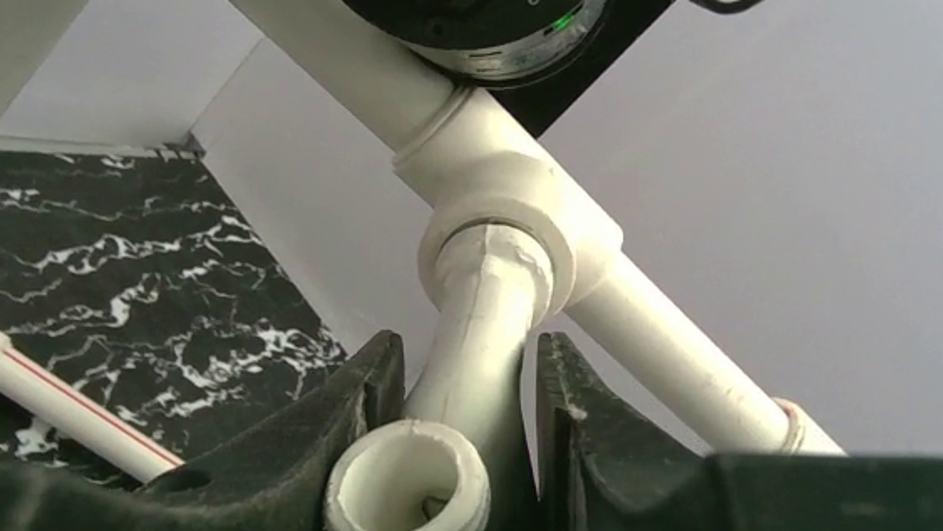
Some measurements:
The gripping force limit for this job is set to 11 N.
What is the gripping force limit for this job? 11 N
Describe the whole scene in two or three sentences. White plastic pipes run beneath a pale, plain surface, with a branch pipe joining a diagonal one at a tee fitting. Two dark gripper jaws reach in from the bottom, on either side of the branch pipe, and a round dark device with a small green light sits at the top. On the left there is a black surface with white marble-like veins and a white pipe with a red stripe.
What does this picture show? It shows a dark gripper with its jaws on either side of a white pipe that joins a larger diagonal pipe at a tee fitting.
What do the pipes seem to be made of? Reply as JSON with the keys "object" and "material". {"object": "pipes", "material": "plastic"}
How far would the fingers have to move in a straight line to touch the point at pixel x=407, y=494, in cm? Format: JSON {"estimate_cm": 5.8}
